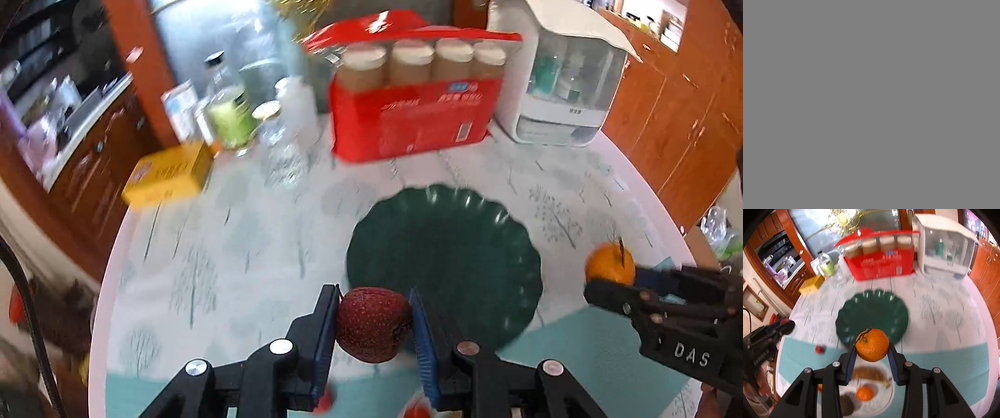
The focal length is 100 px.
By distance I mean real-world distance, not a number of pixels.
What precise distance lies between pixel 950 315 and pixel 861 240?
0.424m

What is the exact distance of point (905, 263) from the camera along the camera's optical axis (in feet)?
1.123

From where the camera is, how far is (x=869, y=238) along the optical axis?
267 millimetres

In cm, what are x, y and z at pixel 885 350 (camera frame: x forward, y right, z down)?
(10.4, 1.4, 3.4)

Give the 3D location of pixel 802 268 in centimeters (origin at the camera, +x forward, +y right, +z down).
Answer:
(115.4, -115.7, -84.2)

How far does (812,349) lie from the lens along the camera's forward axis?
324 mm

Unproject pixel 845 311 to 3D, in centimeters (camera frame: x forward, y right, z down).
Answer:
(35.3, -9.9, -3.1)

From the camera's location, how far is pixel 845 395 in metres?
0.205

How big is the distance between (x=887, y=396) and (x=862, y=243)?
0.498 metres

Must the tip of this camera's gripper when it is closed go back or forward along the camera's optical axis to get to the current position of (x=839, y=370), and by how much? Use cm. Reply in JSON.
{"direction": "back", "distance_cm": 6.1}

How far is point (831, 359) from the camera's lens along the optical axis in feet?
0.950

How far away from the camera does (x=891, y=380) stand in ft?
0.733

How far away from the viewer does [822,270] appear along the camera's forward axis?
51.4 cm

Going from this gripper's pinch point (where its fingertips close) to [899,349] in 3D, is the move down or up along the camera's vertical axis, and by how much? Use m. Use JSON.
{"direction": "down", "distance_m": 0.048}

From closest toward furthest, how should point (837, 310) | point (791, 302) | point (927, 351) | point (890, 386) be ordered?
point (890, 386) < point (927, 351) < point (837, 310) < point (791, 302)

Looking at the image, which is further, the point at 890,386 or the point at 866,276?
the point at 866,276

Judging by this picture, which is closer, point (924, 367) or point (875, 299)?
point (924, 367)

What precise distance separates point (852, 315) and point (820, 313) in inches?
7.10

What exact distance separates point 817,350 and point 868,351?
27.0 centimetres

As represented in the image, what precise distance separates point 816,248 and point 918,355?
793 mm

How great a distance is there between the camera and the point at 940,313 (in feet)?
0.921

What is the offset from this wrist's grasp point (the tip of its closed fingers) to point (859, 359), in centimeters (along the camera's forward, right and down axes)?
(14.3, -3.8, 8.1)

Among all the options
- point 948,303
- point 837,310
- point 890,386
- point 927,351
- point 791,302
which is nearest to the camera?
point 890,386

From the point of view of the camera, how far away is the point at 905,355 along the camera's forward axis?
249mm

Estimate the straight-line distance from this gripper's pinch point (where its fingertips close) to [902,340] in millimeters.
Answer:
171

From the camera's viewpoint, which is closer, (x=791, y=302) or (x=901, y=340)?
(x=901, y=340)

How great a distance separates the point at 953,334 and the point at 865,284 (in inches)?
16.15
